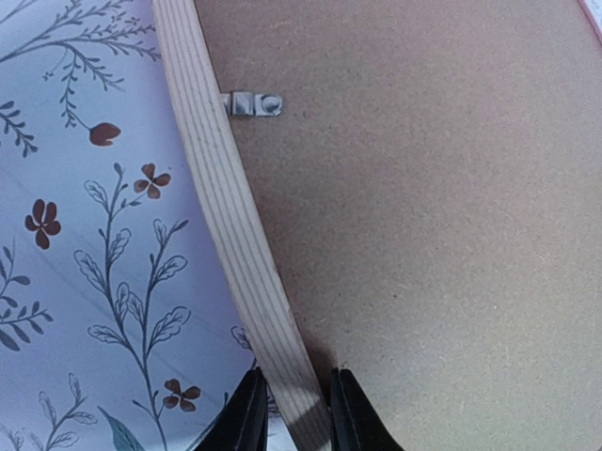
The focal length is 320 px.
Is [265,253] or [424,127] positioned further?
[424,127]

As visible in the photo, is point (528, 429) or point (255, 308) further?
point (528, 429)

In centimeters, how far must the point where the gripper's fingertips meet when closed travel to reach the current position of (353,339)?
2.4

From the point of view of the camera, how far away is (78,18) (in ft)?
0.310

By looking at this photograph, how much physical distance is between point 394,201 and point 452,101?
5.3 cm

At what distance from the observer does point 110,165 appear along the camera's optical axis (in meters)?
0.096

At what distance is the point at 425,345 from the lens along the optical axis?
0.353 ft

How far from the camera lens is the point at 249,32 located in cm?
10.4

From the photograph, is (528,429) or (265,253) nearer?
(265,253)

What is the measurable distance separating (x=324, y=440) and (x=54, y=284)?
10.8cm

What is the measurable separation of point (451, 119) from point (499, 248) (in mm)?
57

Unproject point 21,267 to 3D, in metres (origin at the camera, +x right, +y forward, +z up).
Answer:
(-0.102, 0.087, -0.017)

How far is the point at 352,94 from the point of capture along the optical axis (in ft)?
0.355

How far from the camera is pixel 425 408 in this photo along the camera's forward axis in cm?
10.8

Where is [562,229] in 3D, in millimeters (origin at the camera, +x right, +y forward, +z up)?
(137, 127, -4)

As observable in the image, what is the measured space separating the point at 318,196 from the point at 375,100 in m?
0.043

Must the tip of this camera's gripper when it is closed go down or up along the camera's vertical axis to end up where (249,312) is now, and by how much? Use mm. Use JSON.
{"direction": "up", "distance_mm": 26}

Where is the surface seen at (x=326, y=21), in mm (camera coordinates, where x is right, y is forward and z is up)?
(11, 109, 79)

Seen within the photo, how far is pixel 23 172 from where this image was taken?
0.291 feet

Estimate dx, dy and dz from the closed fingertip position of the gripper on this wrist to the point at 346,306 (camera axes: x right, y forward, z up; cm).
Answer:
(1.6, 1.0, 2.3)

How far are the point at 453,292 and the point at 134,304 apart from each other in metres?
0.115

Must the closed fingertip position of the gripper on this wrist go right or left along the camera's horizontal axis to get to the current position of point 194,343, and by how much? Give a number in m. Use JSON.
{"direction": "left", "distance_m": 0.035}

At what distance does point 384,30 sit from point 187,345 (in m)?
0.142

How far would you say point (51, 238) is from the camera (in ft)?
0.297

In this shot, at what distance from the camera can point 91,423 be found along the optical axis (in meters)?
0.088
